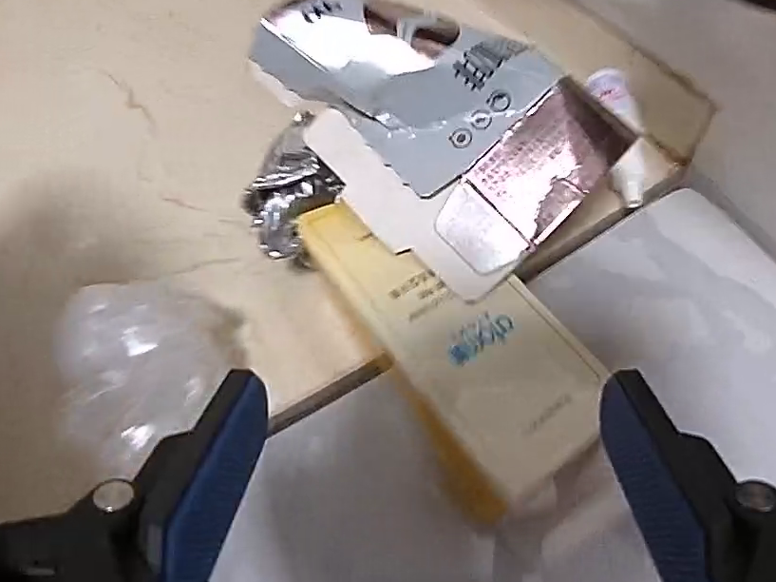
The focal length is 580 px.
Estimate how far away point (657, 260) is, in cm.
24.8
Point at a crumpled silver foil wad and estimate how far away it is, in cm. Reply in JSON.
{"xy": [280, 203], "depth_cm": 21.0}
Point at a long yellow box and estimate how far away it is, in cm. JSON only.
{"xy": [480, 359], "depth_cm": 17.1}
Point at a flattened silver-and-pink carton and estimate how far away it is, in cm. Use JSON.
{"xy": [432, 103], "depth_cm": 19.1}
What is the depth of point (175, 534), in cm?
6.6
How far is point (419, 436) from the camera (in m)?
0.197
